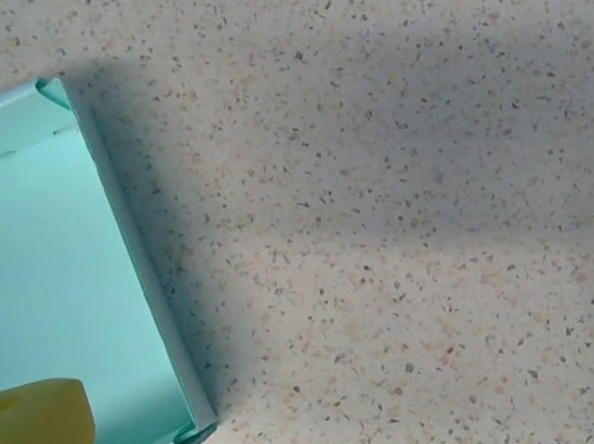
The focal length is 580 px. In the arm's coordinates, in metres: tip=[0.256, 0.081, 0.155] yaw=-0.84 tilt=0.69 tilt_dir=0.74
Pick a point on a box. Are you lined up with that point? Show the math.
Box: pixel (18, 292)
Going straight down, the gripper lands at: (376, 360)
Error right in the picture ≈ -0.152 m
Error up in the picture ≈ 0.029 m
Picture right, in the arm's axes = (cos(yaw), sin(yaw)) = (cos(-0.84), sin(-0.84)) = (0.667, -0.745)
Picture up, in the arm's axes = (-sin(yaw), cos(yaw)) = (0.745, 0.667)
Move = error right * picture right + error up * picture up = -0.152 * (0.667, -0.745) + 0.029 * (0.745, 0.667) = (-0.080, 0.133) m
New position = tip + move = (0.256, 0.081) + (-0.080, 0.133) = (0.176, 0.214) m
Length of the move = sqrt((-0.080)^2 + 0.133^2) = 0.155 m
Lined up (within 0.02 m)? 0.155 >= 0.02, so no
